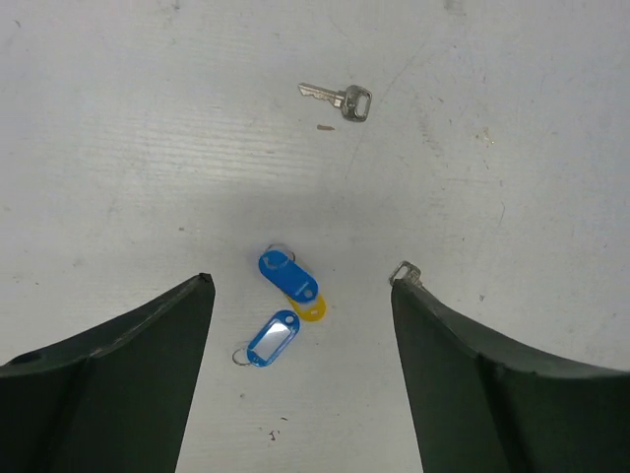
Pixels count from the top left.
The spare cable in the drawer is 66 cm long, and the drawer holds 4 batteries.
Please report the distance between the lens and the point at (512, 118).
roughly 11.7 in
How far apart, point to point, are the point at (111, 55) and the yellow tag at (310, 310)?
roughly 8.7 in
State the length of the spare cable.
66 cm
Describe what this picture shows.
Two dark gripper fingers reach over a worn, pale surface scattered with metal keys and blue and yellow tags.
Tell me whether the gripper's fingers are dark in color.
Yes, they are.
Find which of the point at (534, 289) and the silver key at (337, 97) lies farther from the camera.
the point at (534, 289)
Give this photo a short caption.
Keys and tags beneath a gripper
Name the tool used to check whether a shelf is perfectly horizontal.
A spirit level
